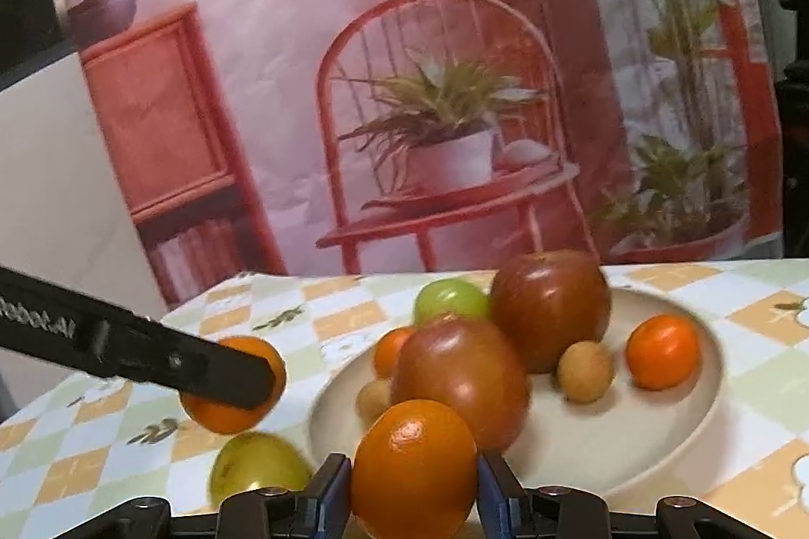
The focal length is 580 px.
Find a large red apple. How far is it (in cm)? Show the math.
Location: (459, 364)
Edges: (405, 342), (527, 408)
Apparent size = √((527 - 405)² + (408 - 342)²) = 139 px
Physical size ≈ 5.6 cm
Distance from the camera = focal length × physical size / apparent size = 580 × 5.6 / 139 = 23.4 cm
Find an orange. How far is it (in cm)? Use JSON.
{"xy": [416, 461], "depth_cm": 13.7}
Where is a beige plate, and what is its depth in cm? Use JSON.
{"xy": [604, 447], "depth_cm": 22.7}
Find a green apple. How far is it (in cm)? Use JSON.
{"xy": [442, 298], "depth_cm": 31.5}
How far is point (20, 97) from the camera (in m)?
0.956
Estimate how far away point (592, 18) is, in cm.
85.2
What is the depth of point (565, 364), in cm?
25.5
